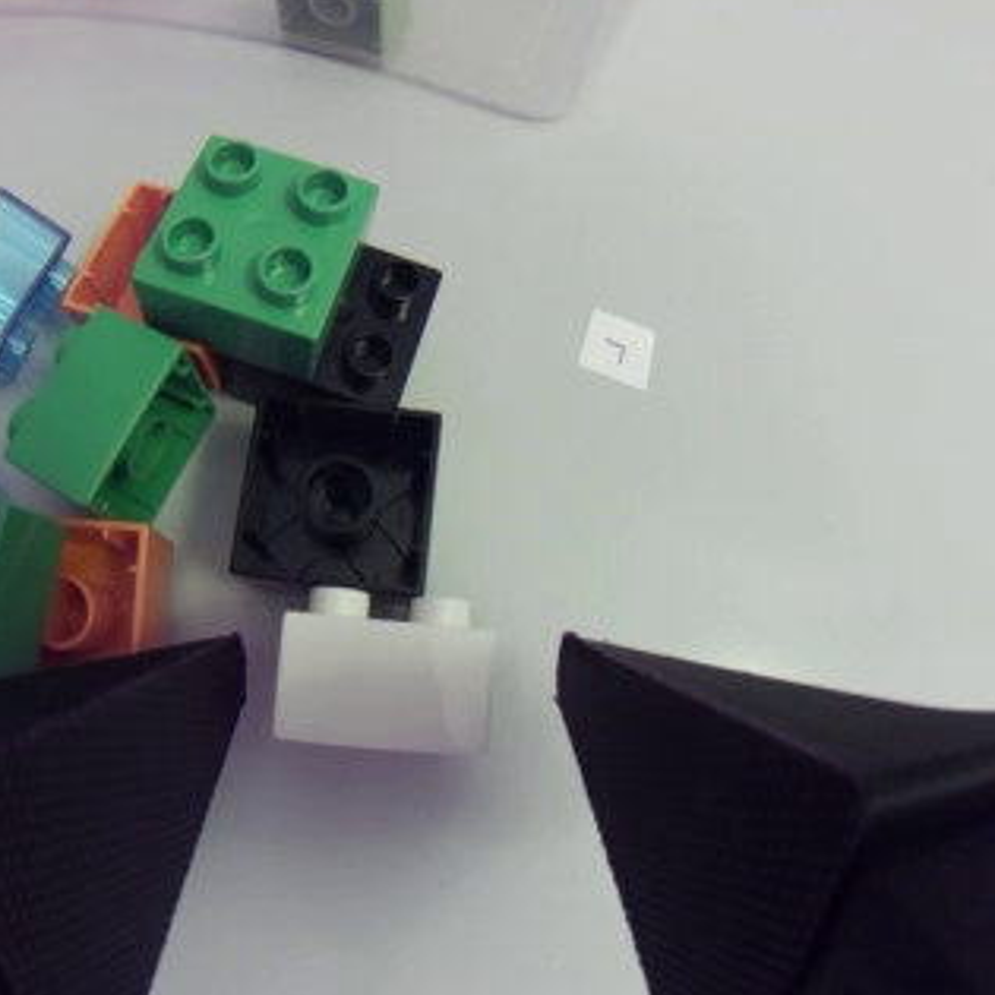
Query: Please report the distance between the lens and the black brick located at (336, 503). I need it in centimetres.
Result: About 12.1 cm.
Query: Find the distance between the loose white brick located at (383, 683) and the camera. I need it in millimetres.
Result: Approximately 101 mm.
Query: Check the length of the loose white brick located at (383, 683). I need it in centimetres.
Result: 3.1 cm, roughly.
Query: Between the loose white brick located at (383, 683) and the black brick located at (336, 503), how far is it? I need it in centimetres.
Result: Somewhere around 3.3 cm.
